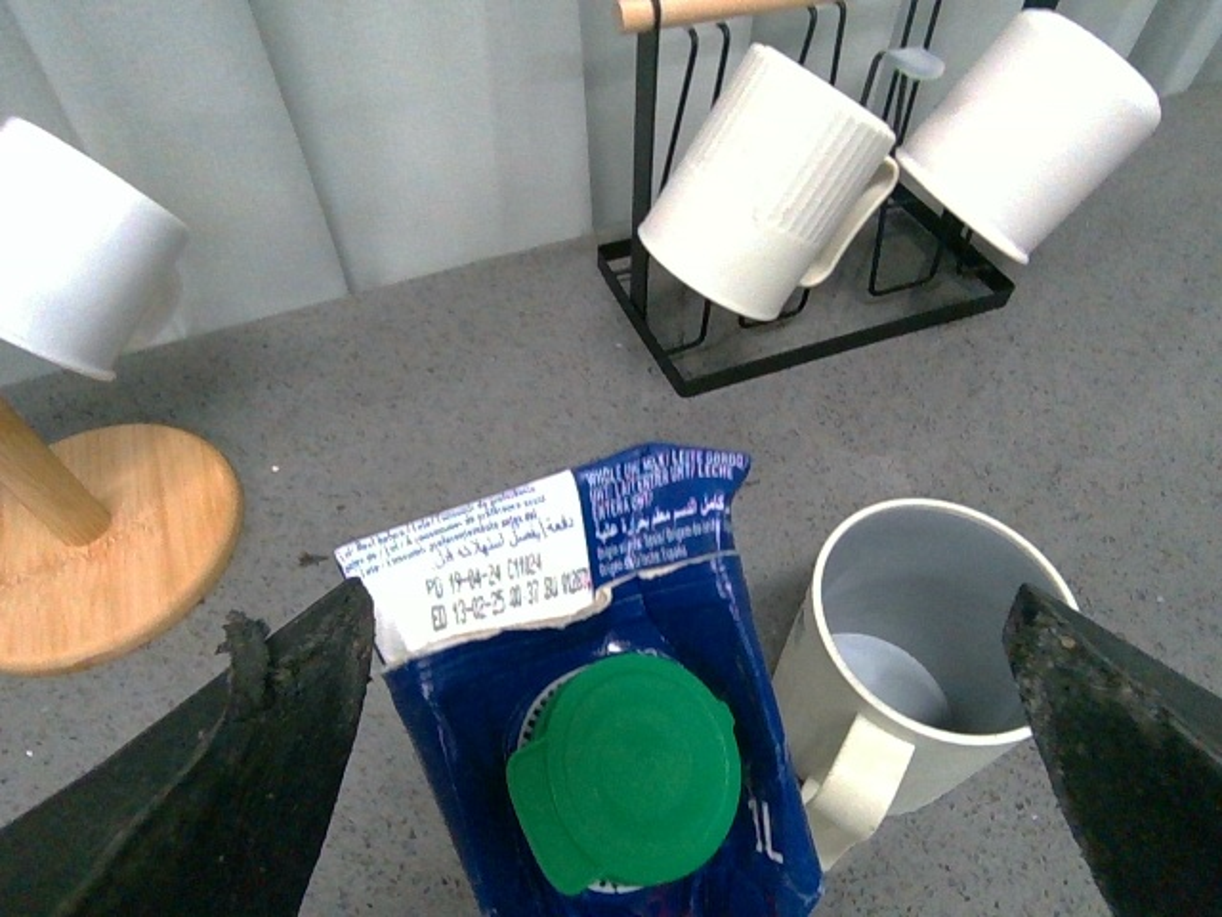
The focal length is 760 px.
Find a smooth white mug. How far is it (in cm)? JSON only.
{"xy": [1051, 109], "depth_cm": 34.8}
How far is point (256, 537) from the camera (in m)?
0.358
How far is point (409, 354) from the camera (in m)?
0.440
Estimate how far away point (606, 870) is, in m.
0.100
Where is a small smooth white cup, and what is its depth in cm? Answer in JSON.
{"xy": [787, 167], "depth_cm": 31.9}
